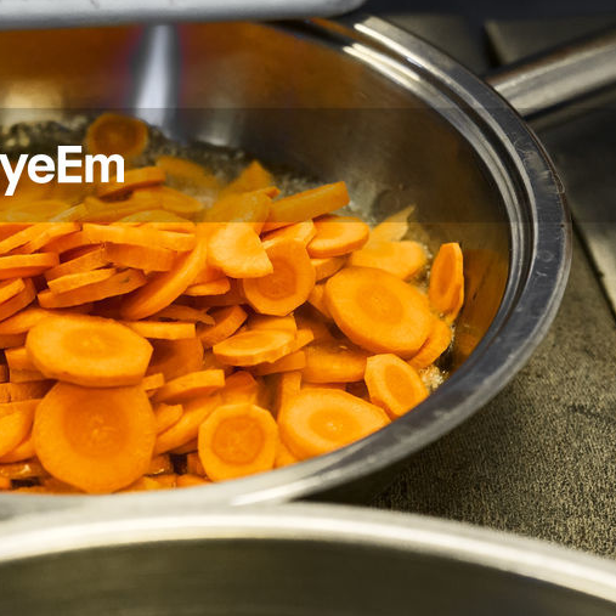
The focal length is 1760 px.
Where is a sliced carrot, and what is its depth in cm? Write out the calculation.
Pixel: (89, 351)
Edges: (28, 343), (150, 361)
Span in pixels = sqrt((150 - 28)**2 + (361 - 343)**2) = 123 px
Real span ~ 3.6 cm
Distance = focal length * real span / span in pixels = 1760 * 3.6 / 123 = 51.5 cm
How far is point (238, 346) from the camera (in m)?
0.533
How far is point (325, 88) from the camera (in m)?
0.620
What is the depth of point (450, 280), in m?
0.571
